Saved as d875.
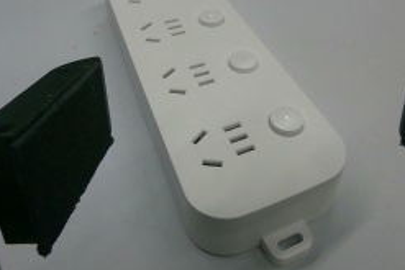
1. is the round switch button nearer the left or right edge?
right
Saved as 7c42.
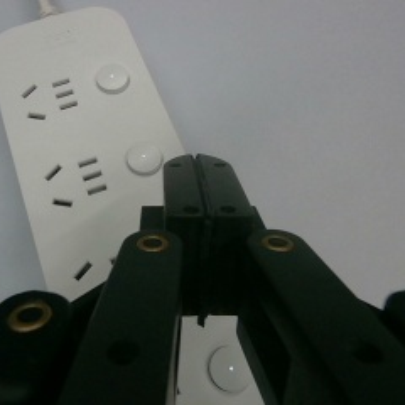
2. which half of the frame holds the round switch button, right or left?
left
